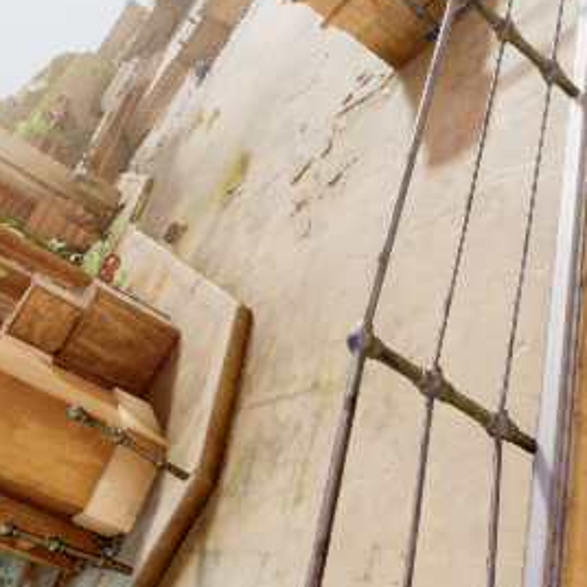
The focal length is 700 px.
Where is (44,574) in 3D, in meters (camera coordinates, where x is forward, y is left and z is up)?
(6.94, 2.43, -2.71)

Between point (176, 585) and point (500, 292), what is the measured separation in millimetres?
3062

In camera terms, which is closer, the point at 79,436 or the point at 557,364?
the point at 557,364

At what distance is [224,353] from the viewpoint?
5880 mm

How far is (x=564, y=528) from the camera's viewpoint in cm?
264

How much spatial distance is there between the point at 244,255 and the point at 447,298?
187 inches

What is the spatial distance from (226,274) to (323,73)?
9.45ft

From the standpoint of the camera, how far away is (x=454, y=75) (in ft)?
17.5

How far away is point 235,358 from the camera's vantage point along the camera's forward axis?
5.92 metres

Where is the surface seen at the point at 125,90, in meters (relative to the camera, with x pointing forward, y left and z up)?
(23.42, 5.75, 6.99)

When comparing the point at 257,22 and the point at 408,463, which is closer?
the point at 408,463

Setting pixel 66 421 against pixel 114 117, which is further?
pixel 114 117

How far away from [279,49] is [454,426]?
30.8ft

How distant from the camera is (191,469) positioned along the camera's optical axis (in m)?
5.23

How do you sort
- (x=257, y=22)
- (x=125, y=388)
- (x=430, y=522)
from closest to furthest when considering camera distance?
(x=430, y=522) < (x=125, y=388) < (x=257, y=22)

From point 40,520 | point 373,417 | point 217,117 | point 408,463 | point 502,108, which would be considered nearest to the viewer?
point 408,463

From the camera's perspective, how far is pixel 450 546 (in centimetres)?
307

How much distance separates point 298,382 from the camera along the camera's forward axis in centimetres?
494

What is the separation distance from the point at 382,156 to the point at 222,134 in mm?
6588

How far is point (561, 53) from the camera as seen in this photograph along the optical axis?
4229 millimetres

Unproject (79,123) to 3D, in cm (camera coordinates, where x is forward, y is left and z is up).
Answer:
(2631, 822, 659)

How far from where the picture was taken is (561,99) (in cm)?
399

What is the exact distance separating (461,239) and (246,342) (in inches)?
133
